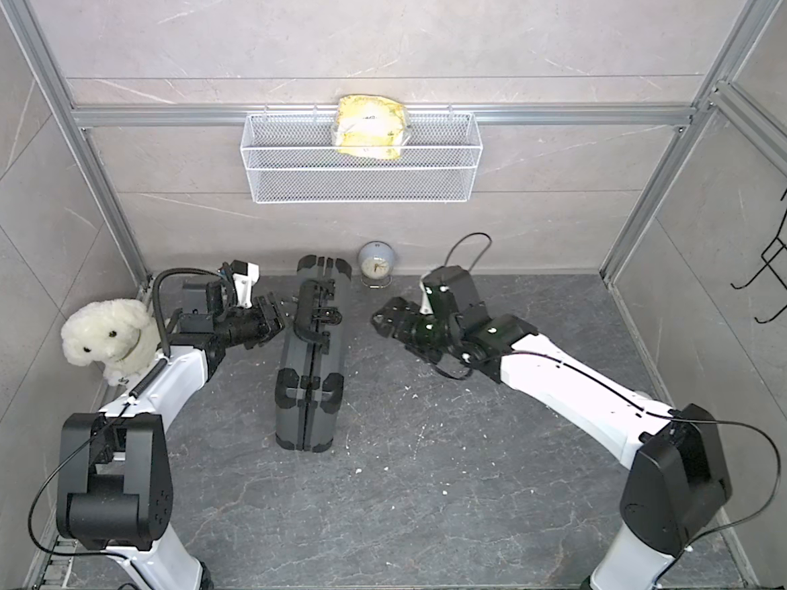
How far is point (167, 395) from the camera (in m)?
0.56
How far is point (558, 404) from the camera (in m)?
0.56
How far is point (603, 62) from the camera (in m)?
0.88
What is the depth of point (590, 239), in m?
1.20
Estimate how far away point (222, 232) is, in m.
1.18
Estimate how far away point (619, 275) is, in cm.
125.1
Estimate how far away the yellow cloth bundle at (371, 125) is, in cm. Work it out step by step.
Edges: (371, 94), (371, 156)
True span: about 10.6 cm
Apparent span = 156 - 94 = 62 px
Focal length: about 490 px
Depth = focal length * true span / apparent span = 490 * 10.6 / 62 = 83.8 cm
